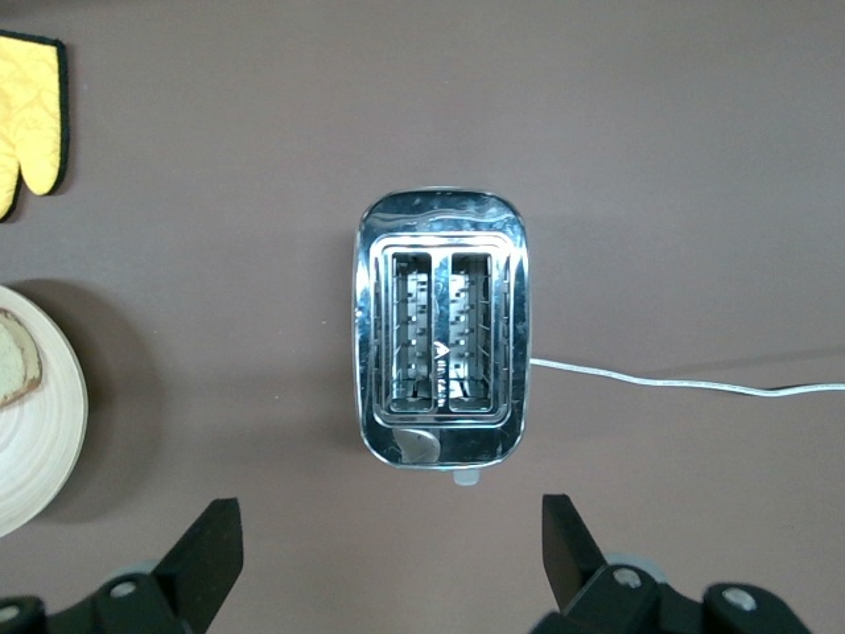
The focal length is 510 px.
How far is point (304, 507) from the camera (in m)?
0.638
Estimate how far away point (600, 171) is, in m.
0.614
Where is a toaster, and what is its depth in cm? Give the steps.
Location: (441, 332)
Edge pixels: (442, 189), (442, 469)
Span in the image = 469 − 189 = 280 px
Real span ≈ 24.4 cm
Depth = focal length × real span ÷ span in the image = 510 × 24.4 ÷ 280 = 44.4 cm
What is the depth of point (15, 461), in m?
0.619
